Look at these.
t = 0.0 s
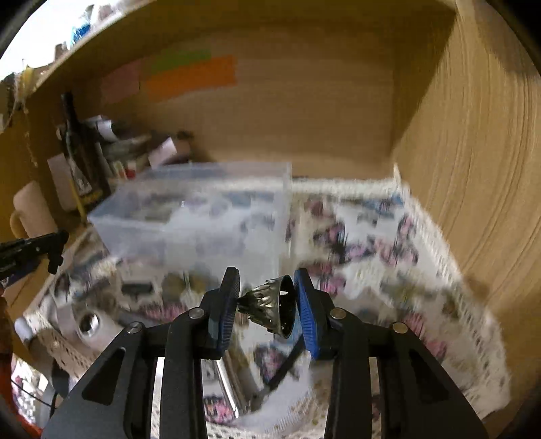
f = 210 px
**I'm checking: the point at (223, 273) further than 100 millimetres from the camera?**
yes

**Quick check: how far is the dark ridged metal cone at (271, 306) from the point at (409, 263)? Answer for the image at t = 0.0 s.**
215 millimetres

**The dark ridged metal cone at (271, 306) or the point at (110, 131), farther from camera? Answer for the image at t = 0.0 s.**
the point at (110, 131)

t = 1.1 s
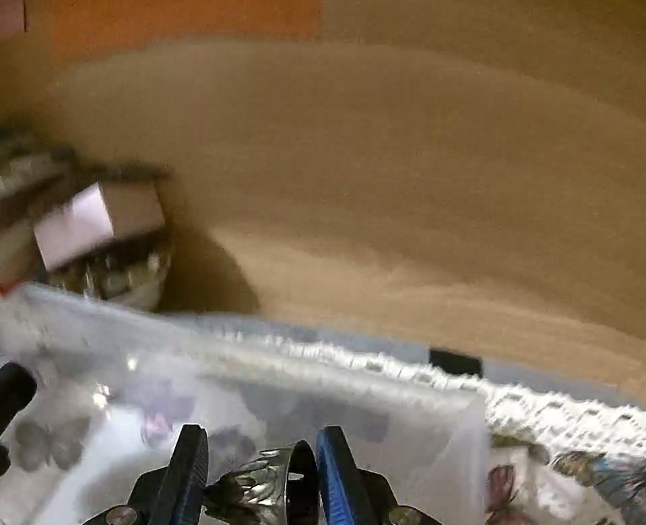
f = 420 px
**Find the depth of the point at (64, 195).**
241 millimetres

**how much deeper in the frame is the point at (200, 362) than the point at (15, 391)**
135 millimetres

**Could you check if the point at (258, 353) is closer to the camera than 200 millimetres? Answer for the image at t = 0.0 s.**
yes

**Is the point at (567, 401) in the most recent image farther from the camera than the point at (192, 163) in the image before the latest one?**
no

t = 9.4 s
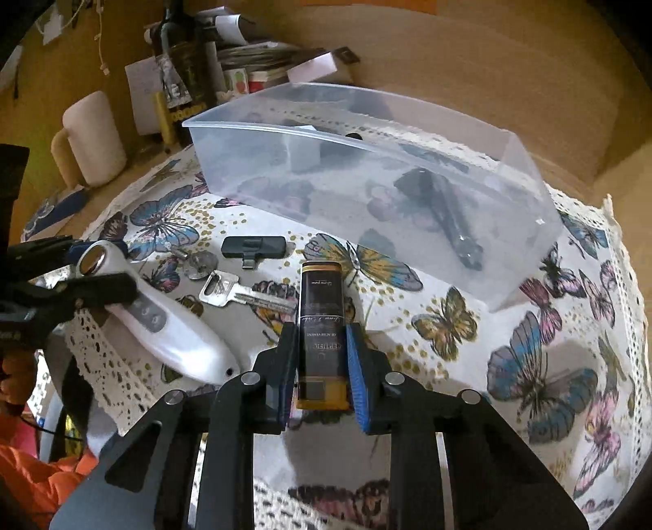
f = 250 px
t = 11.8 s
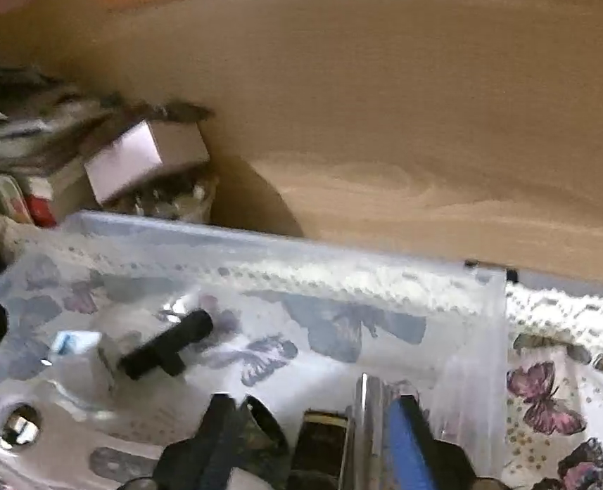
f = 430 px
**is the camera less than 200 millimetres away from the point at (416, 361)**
no

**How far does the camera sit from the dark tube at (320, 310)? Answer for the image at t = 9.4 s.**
123 millimetres

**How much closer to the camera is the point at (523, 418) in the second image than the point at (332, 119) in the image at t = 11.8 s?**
79 millimetres

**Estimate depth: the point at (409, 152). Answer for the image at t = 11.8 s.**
312 millimetres

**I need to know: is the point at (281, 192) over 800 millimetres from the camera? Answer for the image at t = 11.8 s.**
no

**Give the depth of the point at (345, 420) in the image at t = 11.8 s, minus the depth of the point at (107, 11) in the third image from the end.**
-45 millimetres

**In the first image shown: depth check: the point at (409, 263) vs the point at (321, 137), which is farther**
the point at (321, 137)

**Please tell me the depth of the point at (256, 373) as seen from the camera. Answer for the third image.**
79 millimetres

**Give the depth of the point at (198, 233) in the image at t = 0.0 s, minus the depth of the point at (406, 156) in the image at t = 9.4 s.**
76 millimetres

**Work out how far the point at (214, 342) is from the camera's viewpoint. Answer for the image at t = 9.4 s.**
104 millimetres

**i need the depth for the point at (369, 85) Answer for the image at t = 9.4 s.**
307 millimetres

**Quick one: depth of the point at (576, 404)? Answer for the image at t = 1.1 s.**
238 millimetres

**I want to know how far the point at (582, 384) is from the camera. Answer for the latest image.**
206 millimetres

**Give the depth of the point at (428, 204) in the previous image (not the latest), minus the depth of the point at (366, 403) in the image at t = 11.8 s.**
-82 millimetres

